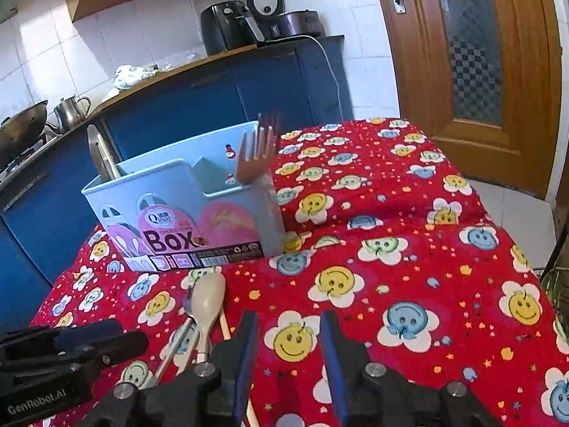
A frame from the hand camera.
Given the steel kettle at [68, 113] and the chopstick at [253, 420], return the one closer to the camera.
chopstick
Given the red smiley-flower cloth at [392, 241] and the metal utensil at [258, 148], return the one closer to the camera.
metal utensil
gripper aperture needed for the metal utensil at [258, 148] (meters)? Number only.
0.025
